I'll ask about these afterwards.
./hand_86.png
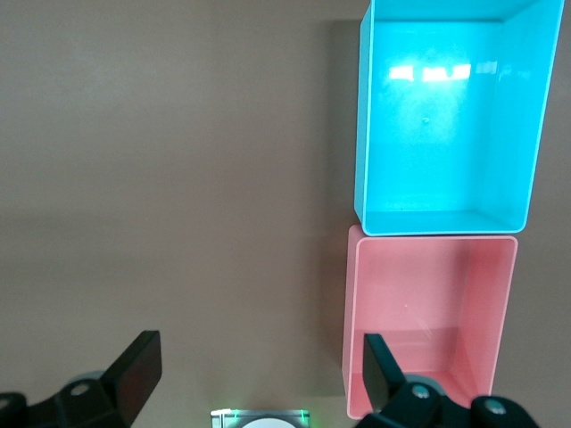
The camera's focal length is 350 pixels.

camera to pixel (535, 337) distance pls about 0.658m
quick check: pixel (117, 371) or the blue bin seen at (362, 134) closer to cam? pixel (117, 371)
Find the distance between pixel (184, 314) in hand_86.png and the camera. about 0.623m
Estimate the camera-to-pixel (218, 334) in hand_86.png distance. about 0.635m
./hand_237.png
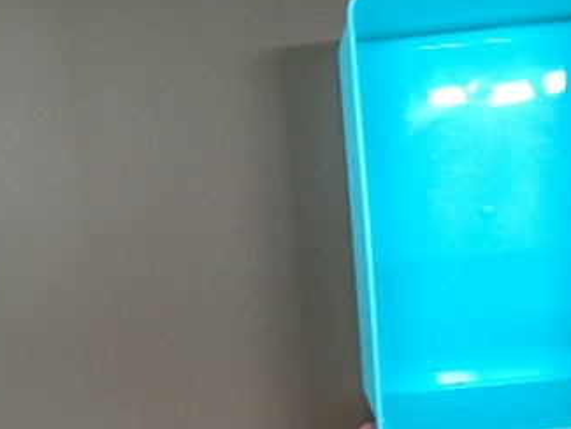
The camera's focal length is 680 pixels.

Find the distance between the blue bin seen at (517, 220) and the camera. about 0.595m
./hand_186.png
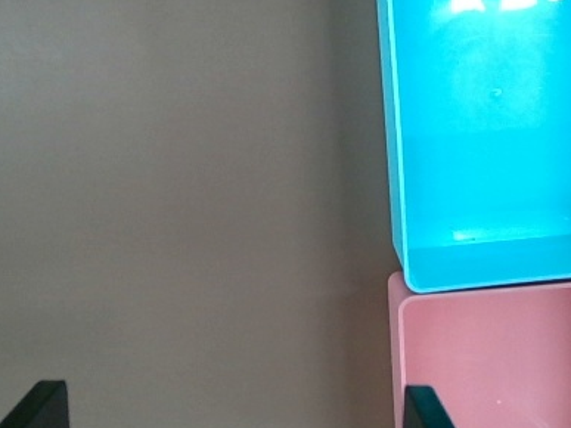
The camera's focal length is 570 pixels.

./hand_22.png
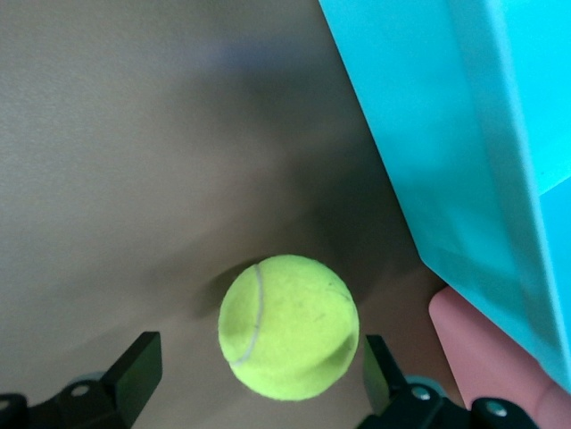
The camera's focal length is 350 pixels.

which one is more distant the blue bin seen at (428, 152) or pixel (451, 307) pixel (451, 307)
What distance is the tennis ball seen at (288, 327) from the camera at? about 0.139m
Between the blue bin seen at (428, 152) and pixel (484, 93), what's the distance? about 0.045m
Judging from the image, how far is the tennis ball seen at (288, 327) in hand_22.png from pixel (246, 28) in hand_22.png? about 0.131m
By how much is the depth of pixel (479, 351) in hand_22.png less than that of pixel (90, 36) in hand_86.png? 0.327m
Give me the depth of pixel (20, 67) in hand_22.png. about 0.136m
